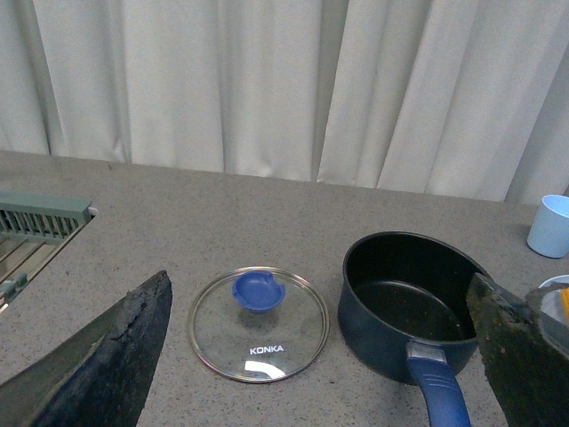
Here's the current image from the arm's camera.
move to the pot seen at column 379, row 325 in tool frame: Right: 3.1 inches, down: 7.2 inches, forward: 6.2 inches
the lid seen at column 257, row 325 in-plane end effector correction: Left: 1.6 inches, down: 9.9 inches
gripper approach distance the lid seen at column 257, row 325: 8.7 inches
